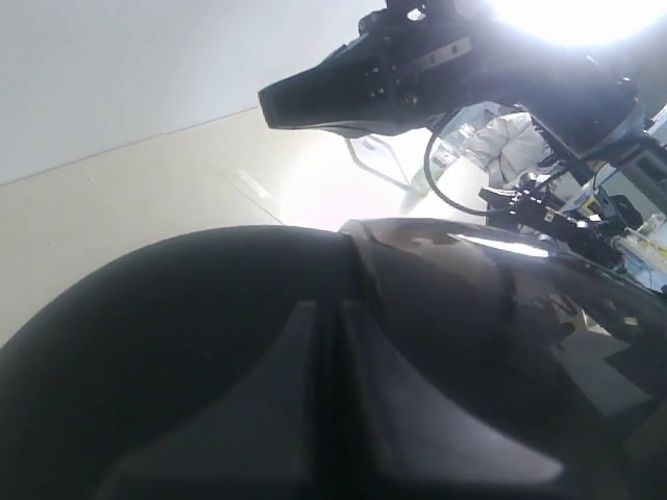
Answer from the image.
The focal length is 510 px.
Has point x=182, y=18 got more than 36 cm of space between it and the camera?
Yes
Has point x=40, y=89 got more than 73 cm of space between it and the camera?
No
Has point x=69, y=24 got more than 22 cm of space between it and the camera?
Yes
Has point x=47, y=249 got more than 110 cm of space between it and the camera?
No
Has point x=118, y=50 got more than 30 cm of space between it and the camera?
Yes
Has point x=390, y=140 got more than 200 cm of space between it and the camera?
No
